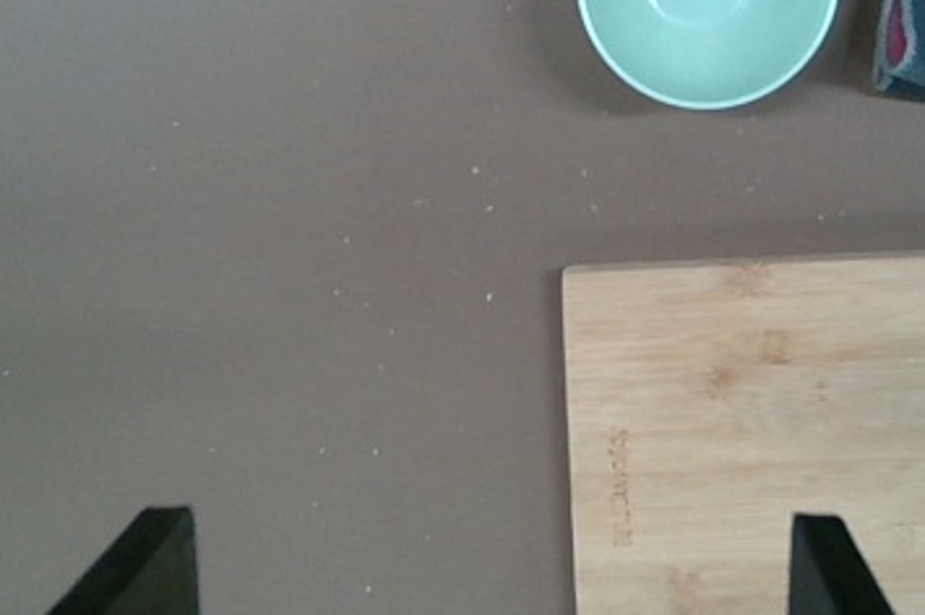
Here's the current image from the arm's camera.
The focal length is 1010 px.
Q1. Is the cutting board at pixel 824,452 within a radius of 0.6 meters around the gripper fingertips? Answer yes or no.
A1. Yes.

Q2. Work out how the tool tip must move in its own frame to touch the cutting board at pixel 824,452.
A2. Right 0.150 meters; down 0.132 meters; forward 0.356 meters.

